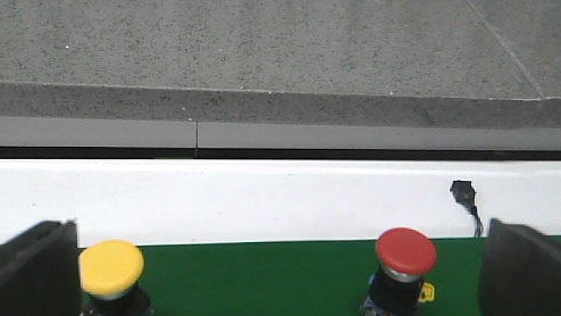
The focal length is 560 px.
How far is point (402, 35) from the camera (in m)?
0.695
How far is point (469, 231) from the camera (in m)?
0.566
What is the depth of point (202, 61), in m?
0.600
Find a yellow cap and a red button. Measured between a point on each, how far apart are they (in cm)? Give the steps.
Yellow cap: pixel (110, 265), depth ≈ 32.8 cm
Red button: pixel (405, 251), depth ≈ 35.3 cm
Difference across the image ≈ 17.9 cm
Depth difference = 35.3 - 32.8 = 2.5 cm
Straight-line distance = sqrt(difference across the image^2 + depth difference^2) = sqrt(17.9^2 + 2.5^2) = 18.1 cm
